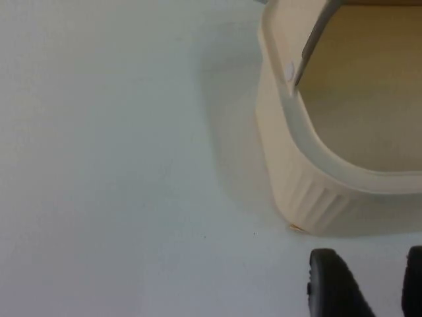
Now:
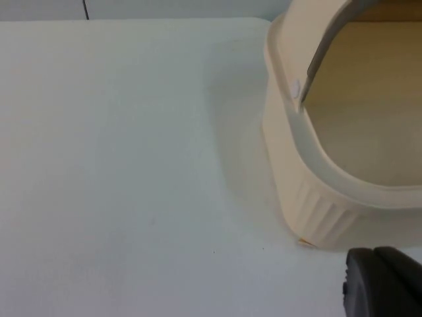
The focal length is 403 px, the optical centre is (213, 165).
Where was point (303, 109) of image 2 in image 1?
[297, 93]
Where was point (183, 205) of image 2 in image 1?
[174, 190]
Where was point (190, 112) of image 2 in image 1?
[182, 95]
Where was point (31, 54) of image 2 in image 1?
[17, 33]
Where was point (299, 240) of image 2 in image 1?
[291, 225]
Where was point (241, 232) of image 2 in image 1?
[232, 217]
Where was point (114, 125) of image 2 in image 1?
[103, 107]
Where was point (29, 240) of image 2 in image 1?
[16, 225]
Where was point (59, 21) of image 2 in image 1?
out of view
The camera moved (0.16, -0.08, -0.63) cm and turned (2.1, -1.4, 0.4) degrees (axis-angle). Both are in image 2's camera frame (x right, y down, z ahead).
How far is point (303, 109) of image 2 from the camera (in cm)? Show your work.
In image 1: (297, 93)
Lens distortion: small
Without the rotation = (297, 93) rotated by (-2.1, 1.4, -0.4) degrees = (306, 107)
Parallax in x = 306 - 303 = 3 px, too small to triangulate
Depth ≈ 37.1 cm
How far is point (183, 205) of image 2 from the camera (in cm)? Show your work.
In image 1: (174, 190)
Lens distortion: small
Without the rotation = (174, 190) rotated by (-2.1, 1.4, -0.4) degrees = (184, 205)
Parallax in x = 184 - 183 = 1 px, too small to triangulate
Depth ≈ 45.9 cm
